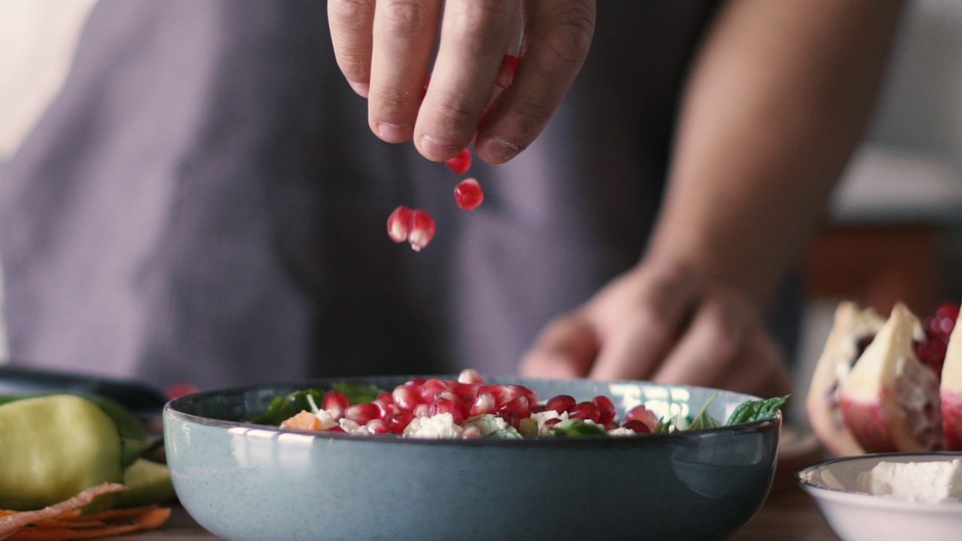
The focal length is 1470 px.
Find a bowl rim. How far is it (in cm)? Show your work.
Pixel: (466, 442)
Opposite edges: (162, 413), (778, 423)
Span in pixels = √((778 - 162)² + (423 - 413)²) = 616 px
Actual span ≈ 20.7 cm
Distance = focal length × actual span / span in pixels = 1470 × 20.7 / 616 = 49.4 cm
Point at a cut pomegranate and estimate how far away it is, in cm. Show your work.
Pixel: (836, 372)
Opposite edges: (824, 445), (854, 302)
Span in pixels = √((854 - 824)² + (445 - 302)²) = 146 px
Actual span ≈ 6.7 cm
Distance = focal length × actual span / span in pixels = 1470 × 6.7 / 146 = 67.5 cm
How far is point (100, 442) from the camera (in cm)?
59.3
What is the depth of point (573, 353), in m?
0.855
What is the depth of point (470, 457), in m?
0.486
